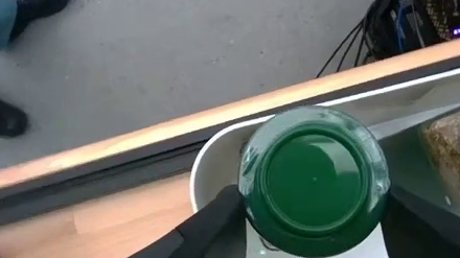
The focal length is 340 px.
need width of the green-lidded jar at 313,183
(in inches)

About 1.6 inches, judging by the image.

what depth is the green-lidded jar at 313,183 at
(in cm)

About 9.4 centimeters from the camera.

